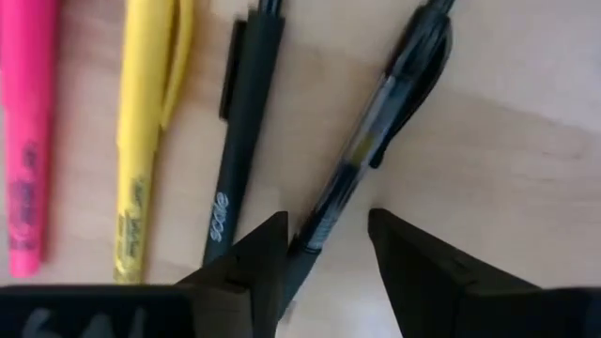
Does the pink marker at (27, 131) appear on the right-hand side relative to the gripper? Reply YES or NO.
NO
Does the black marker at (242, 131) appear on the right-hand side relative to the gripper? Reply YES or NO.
NO
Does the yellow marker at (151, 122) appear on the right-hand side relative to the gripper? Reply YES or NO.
NO
